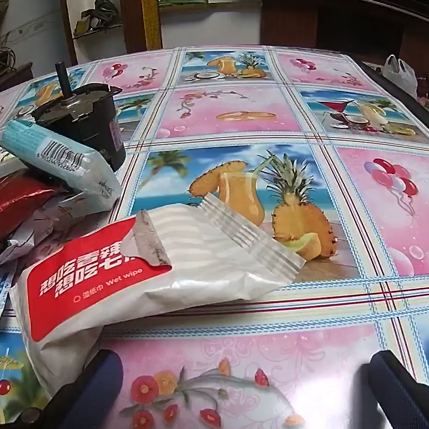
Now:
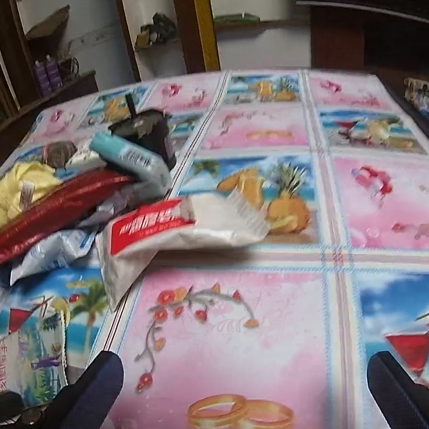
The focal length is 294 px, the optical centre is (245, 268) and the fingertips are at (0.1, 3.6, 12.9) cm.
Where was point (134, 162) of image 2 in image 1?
[57, 163]
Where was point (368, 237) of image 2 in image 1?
[413, 259]
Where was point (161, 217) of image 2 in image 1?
[105, 259]
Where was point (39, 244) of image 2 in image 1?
out of view
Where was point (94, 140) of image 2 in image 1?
[6, 132]
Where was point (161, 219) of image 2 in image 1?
[106, 265]
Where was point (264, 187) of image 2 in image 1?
[258, 189]
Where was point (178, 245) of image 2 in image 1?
[147, 311]
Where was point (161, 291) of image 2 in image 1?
[135, 379]
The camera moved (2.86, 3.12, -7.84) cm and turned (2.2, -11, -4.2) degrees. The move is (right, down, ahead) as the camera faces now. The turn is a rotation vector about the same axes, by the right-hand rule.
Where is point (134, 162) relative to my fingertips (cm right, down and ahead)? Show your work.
Same point in image 1: (57, 163)
Lens distortion: too large to triangulate
Depth ≈ 20.9 cm
Right of the camera ≈ -8.8 cm
Down from the camera ≈ -8.4 cm
From the fingertips = (right, down, depth) - fingertips = (-8.8, -8.4, 20.9) - (0.1, 3.6, 12.9) = (-8.9, -12.0, 8.0) cm
Between the fingers? no
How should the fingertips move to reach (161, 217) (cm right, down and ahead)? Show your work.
Same point in image 1: (105, 259)
Lens distortion: large, but it mostly cancels out here
With the camera's turn undone = (105, 259) rotated by (-2.2, 11, 4.2) degrees = (170, 263)
Parallax in y = 263 - 217 = 46 px
Pixels from centre = 263 - 268 = -5 px
Depth = (focal length × move down - pixels from centre × move ahead) / parallax = (294 × 3.12 - (-5) × (-7.84)) / 46 = (917.28 - 39.2) / 46 = 878.08 / 46 = 19.1 cm
Right of the camera ≈ -5.7 cm
Down from the camera ≈ -3.5 cm
From the fingertips = (right, down, depth) - fingertips = (-5.7, -3.5, 19.1) - (0.1, 3.6, 12.9) = (-5.8, -7.1, 6.2) cm
Between the fingers? no
